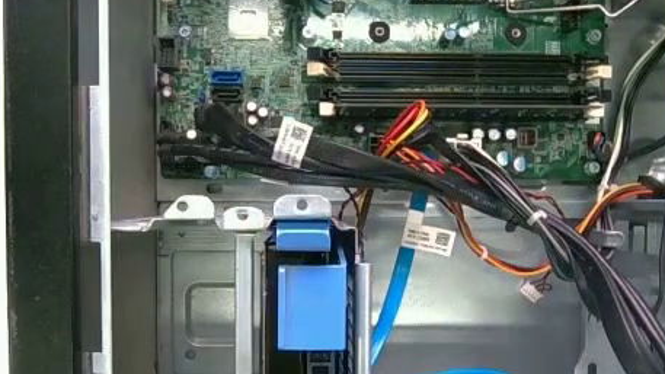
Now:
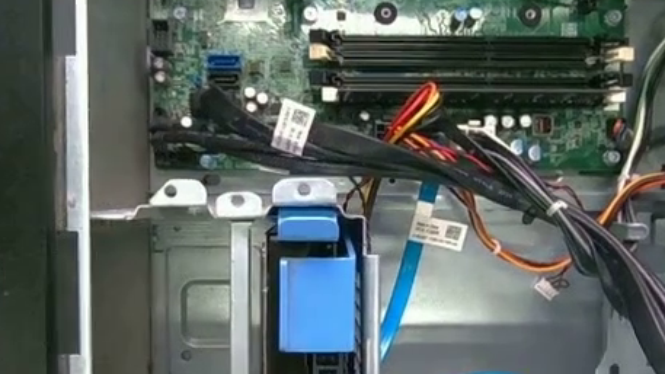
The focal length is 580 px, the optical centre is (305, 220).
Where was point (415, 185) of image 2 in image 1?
[406, 194]
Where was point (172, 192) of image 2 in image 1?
[184, 207]
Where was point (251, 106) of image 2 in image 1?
[252, 120]
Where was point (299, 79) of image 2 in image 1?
[297, 93]
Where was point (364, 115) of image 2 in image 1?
[359, 128]
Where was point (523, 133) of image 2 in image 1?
[508, 145]
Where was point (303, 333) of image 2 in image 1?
[299, 334]
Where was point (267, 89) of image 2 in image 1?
[267, 103]
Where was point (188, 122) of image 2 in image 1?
[193, 135]
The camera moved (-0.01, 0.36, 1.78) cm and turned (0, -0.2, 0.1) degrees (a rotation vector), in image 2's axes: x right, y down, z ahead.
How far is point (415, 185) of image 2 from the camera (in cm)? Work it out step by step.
In image 1: (406, 194)
Lens distortion: small
Corrected for the turn = (406, 194) rotated by (0, 0.2, -0.1) degrees = (408, 194)
Disparity in y = 194 - 185 = 9 px, too small to triangulate
Estimated depth: about 31.4 cm
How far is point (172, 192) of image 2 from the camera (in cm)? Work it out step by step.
In image 1: (184, 207)
Lens distortion: small
Corrected for the turn = (184, 207) rotated by (0, 0.2, -0.1) degrees = (186, 207)
Disparity in y = 207 - 192 = 15 px
Pixels from centre = 207 - 220 = -13 px
Depth = (focal length * move down - pixels from centre * move ahead) / disparity = (580 * 0.36 - (-13) * 1.78) / 15 = (208.8 - (-23.14)) / 15 = 231.94 / 15 = 15.5 cm
